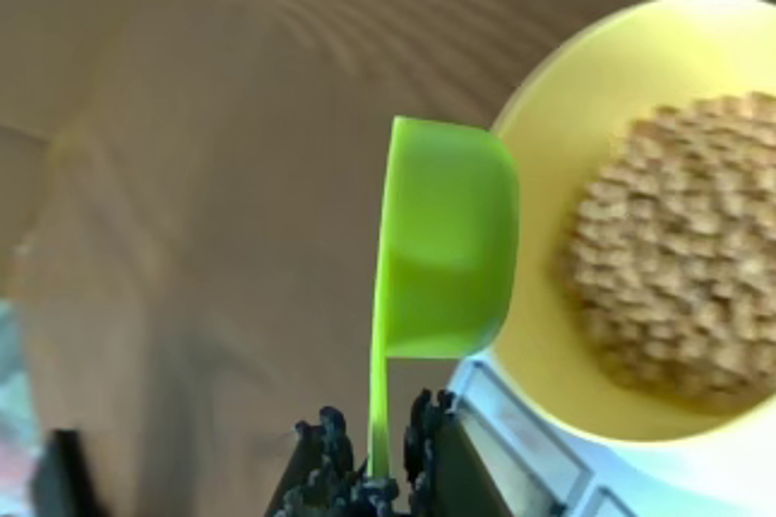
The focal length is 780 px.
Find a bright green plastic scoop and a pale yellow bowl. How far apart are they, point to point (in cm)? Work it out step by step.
Bright green plastic scoop: at (450, 183), depth ≈ 12.2 cm
Pale yellow bowl: at (681, 51), depth ≈ 22.5 cm
Difference in the image plane ≈ 8.9 cm
Depth difference = 22.5 − 12.2 = 10.3 cm
Straight-line distance = √(difference in the image plane² + depth difference²) = √(8.9² + 10.3²) = 13.6 cm
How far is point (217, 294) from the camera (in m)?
0.54
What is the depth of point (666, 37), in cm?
22.1
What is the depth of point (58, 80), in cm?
89.5
